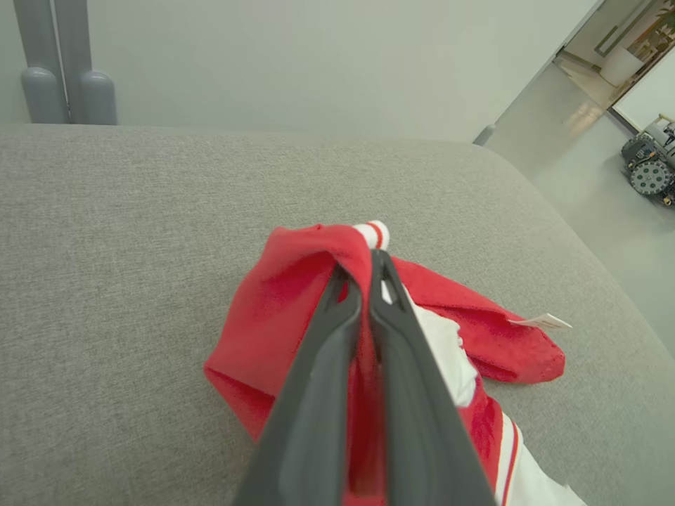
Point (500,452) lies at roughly 0.207 meters from the camera.
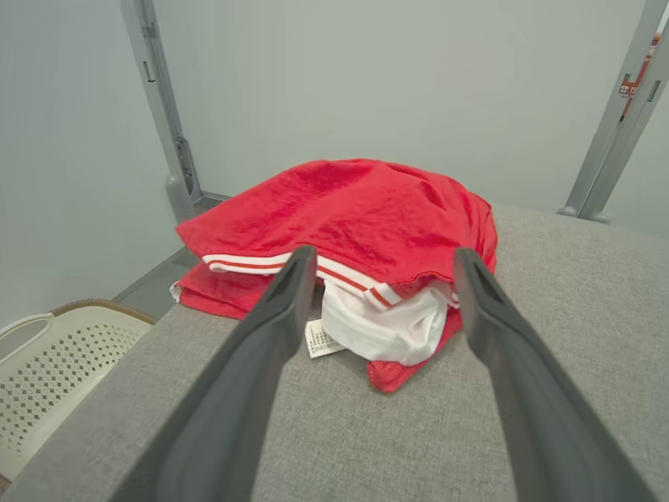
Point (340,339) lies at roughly 0.236 meters from the camera.
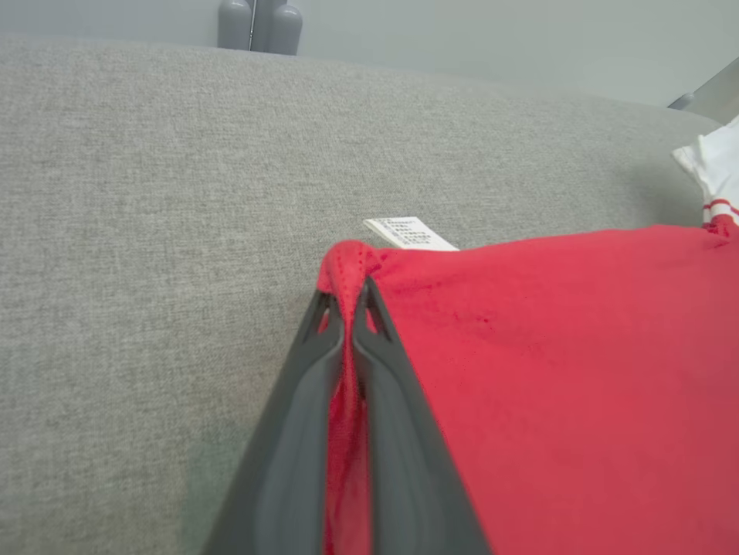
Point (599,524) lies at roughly 0.142 meters from the camera.
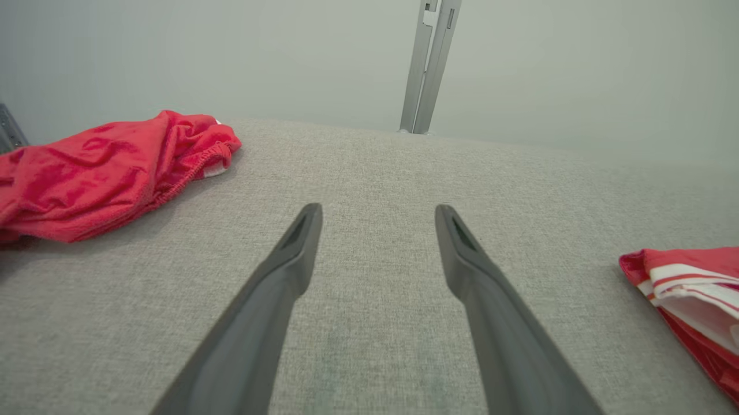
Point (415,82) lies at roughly 0.634 meters from the camera.
